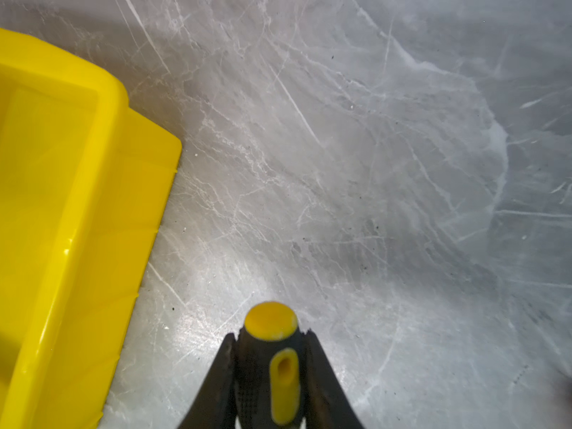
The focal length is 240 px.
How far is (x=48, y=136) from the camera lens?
7.09 inches

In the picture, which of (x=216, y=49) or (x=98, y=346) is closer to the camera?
(x=98, y=346)

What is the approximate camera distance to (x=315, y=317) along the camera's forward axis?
16.5 centimetres

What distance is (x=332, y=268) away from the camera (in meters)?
0.16

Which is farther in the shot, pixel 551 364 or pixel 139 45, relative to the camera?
pixel 139 45

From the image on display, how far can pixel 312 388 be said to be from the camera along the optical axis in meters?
0.07

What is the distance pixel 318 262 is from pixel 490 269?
0.338 feet

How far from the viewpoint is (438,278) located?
15.8cm

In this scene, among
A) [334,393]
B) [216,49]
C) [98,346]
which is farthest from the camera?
[216,49]

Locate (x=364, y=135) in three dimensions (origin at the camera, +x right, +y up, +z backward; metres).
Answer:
(0.051, 0.050, -0.163)

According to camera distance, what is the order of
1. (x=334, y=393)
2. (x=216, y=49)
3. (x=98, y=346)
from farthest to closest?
(x=216, y=49)
(x=98, y=346)
(x=334, y=393)

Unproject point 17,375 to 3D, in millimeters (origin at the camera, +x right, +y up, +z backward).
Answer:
(-120, -67, -102)

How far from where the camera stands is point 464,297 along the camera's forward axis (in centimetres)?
15.7

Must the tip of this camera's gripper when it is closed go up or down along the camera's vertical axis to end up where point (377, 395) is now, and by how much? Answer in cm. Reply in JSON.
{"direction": "down", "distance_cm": 6.0}

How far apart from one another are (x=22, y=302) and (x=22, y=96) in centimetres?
15.7

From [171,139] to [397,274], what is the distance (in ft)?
0.56

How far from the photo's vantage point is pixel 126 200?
5.16 inches

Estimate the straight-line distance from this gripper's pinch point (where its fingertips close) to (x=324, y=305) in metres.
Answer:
0.08

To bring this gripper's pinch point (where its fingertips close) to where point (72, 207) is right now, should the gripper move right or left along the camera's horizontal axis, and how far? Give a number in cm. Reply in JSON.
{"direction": "left", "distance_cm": 8.7}

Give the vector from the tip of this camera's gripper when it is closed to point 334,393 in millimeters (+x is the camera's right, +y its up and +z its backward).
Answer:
(19, 6, 33)

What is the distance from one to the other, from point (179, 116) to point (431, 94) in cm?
17.4

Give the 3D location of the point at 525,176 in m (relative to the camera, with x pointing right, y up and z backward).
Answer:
(0.144, 0.022, -0.154)

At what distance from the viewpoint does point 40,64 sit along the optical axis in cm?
10.3

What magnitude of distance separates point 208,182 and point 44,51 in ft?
0.33

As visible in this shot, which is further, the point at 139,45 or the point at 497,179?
the point at 139,45

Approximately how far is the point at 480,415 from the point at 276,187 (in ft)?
0.59

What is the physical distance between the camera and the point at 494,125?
156 mm
